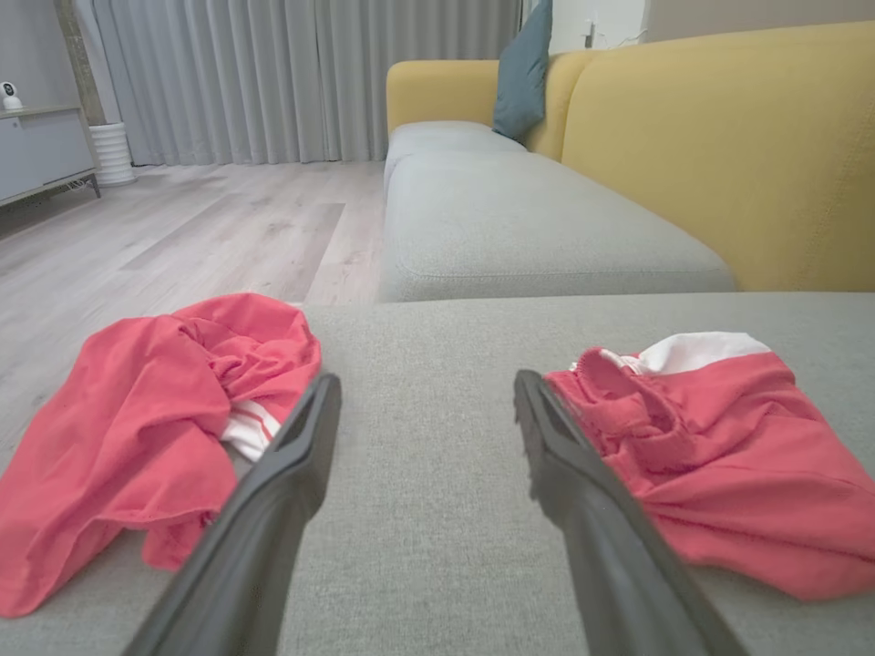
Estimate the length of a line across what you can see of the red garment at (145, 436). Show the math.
True size ≈ 26.1 cm
Endpoints: (25, 613), (244, 294)
Apparent size = √((244 − 25)² + (613 − 294)²) = 387 px
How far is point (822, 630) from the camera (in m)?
0.20
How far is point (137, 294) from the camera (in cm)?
140.6
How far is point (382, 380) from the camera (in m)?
0.35
